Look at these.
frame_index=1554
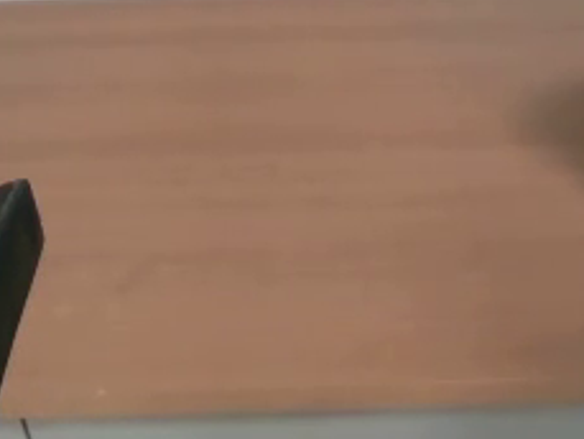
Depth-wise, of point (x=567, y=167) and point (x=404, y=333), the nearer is point (x=404, y=333).
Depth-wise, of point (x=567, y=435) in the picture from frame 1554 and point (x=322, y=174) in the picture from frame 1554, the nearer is point (x=567, y=435) in the picture from frame 1554.
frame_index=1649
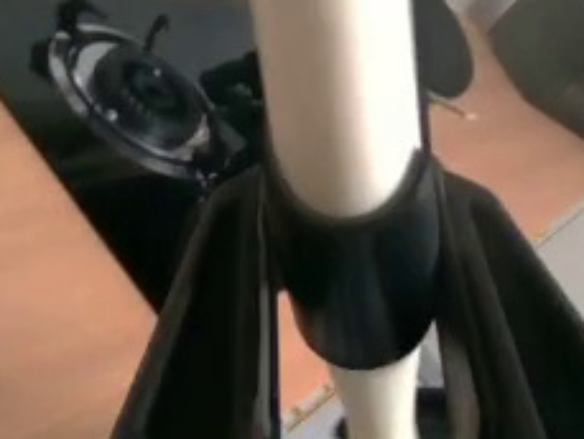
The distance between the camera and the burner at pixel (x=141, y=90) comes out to 69.4cm.
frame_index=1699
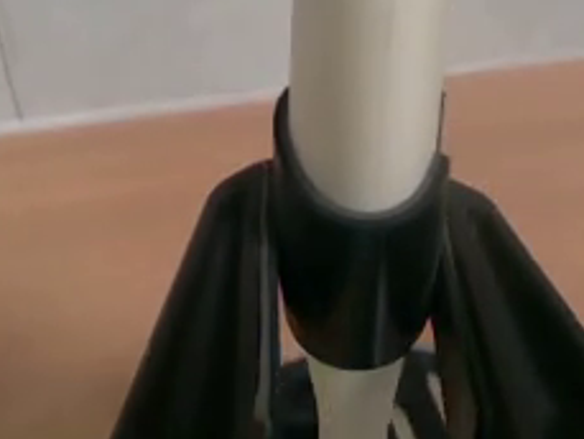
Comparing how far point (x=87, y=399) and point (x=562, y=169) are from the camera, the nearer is point (x=87, y=399).
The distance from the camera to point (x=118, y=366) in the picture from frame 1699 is 47.0cm.
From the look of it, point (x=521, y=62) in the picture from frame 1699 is 64.1cm from the camera.
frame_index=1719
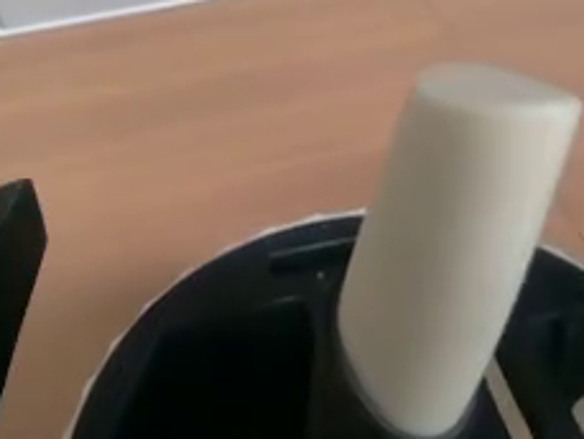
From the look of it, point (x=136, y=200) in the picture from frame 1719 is 48.4cm from the camera.
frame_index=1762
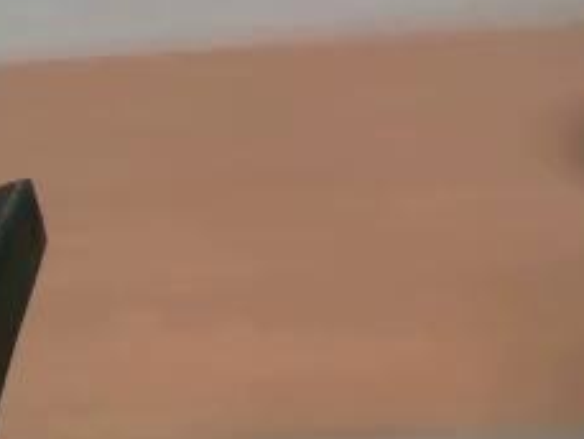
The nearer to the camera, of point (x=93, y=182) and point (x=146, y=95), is point (x=93, y=182).
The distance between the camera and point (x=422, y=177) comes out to 58.5cm.
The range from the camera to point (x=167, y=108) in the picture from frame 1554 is 66.8cm.
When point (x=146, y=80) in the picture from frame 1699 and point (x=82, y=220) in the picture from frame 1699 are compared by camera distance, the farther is point (x=146, y=80) in the picture from frame 1699.
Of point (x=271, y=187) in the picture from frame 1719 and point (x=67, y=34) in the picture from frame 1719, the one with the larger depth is point (x=67, y=34) in the picture from frame 1719.
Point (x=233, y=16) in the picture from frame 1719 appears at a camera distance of 62.0cm.
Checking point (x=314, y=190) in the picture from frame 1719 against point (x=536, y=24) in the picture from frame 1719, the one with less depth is point (x=314, y=190) in the picture from frame 1719.
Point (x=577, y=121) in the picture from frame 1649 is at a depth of 156.4cm.
